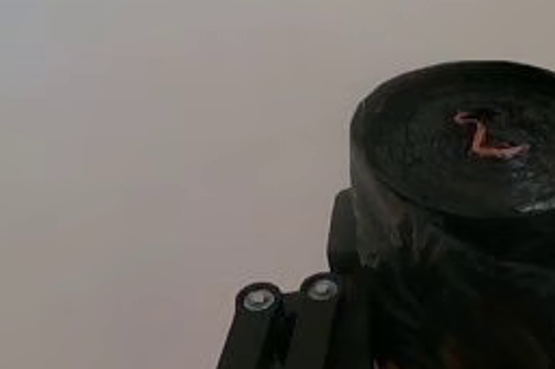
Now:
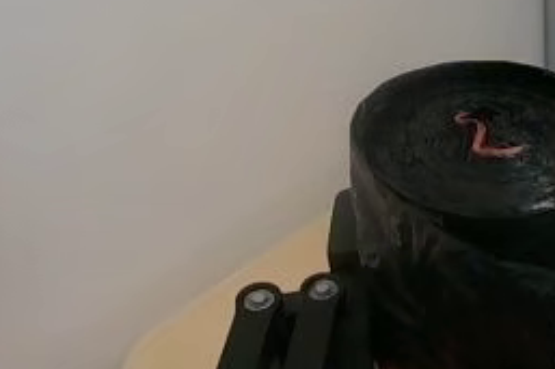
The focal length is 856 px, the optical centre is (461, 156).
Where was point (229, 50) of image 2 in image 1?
[474, 37]
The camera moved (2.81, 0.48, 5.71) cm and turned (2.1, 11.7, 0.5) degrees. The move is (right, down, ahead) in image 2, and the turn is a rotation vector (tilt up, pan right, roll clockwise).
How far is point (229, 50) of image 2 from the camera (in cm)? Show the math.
In image 1: (474, 37)
Lens distortion: small
Corrected for the turn = (474, 37) rotated by (-2.1, -11.7, -0.5) degrees = (297, 68)
Disparity in x = 297 - 229 = 68 px
Pixels from centre = 297 - 461 = -164 px
Depth = (focal length * move right - pixels from centre * move ahead) / disparity = (856 * 2.81 - (-164) * 5.71) / 68 = (2405.36 - (-936.44)) / 68 = 3341.8 / 68 = 49.1 cm
